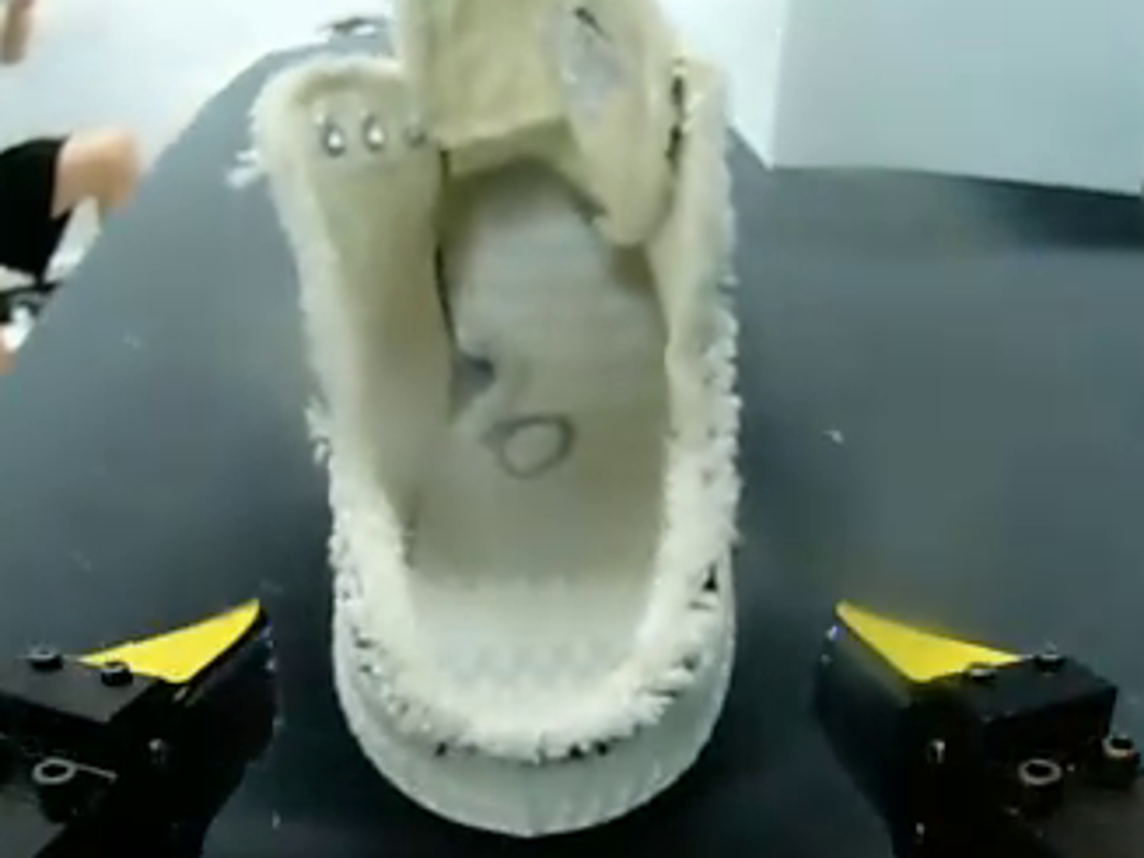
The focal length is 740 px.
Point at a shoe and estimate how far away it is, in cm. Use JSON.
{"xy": [519, 639], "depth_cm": 13.7}
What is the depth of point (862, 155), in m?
0.357
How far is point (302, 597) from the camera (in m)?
0.157
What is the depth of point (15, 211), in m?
1.045
